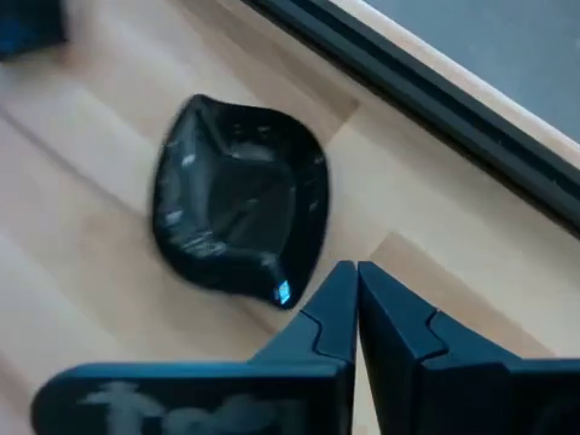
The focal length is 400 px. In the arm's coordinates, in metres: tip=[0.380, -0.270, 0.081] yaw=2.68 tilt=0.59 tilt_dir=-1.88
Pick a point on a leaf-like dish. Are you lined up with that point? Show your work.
Leaf-like dish: pixel (299, 284)
Spot straight below the gripper: (365, 290)
Error right in the image ~ -0.029 m
Error up in the image ~ 0.002 m
Image right, in the arm's axes = (cos(yaw), sin(yaw)) = (cos(2.68), sin(2.68)) = (-0.895, 0.445)
Image up, in the arm's axes = (-sin(yaw), cos(yaw)) = (-0.445, -0.895)
Move = error right * image right + error up * image up = -0.029 * (-0.895, 0.445) + 0.002 * (-0.445, -0.895) = (0.025, -0.015) m
New position = tip + move = (0.380, -0.270) + (0.025, -0.015) = (0.405, -0.285) m
Length of the move = sqrt(0.025**2 + (-0.015)**2) = 0.029 m
Lined up (within 0.02 m)? 0.029 >= 0.02, so no
